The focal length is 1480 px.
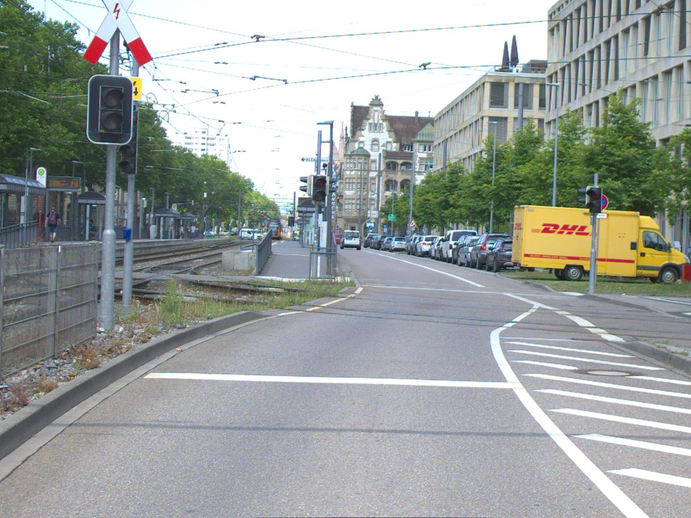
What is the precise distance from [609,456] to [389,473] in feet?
5.77

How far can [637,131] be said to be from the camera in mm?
61586

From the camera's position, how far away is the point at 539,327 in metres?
23.7

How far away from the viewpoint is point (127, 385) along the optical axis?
13617 mm

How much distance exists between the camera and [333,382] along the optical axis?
556 inches

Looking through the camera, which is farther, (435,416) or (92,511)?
(435,416)

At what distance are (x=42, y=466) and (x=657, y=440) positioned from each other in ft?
14.6

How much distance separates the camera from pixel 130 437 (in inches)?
406

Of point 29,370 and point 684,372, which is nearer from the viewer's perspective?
point 29,370

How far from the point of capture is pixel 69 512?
7693 millimetres

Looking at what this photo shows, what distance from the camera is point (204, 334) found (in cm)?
1845

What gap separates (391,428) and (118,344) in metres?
6.17

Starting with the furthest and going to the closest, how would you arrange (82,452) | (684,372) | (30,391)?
(684,372) > (30,391) > (82,452)

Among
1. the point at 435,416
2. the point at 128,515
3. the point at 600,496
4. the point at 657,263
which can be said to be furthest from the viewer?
the point at 657,263

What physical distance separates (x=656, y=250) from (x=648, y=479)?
159 ft

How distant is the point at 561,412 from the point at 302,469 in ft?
12.3

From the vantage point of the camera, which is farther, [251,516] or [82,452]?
[82,452]

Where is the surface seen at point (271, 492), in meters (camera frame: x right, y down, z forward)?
(-0.42, 1.31, 8.39)

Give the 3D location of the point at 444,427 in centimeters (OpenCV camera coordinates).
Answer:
(75, 127, 1123)

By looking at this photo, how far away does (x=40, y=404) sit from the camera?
10.9 metres

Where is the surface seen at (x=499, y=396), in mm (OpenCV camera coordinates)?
(1386, 1234, 13300)

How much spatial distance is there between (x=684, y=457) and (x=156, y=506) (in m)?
3.84

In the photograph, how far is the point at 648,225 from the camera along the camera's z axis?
184 feet
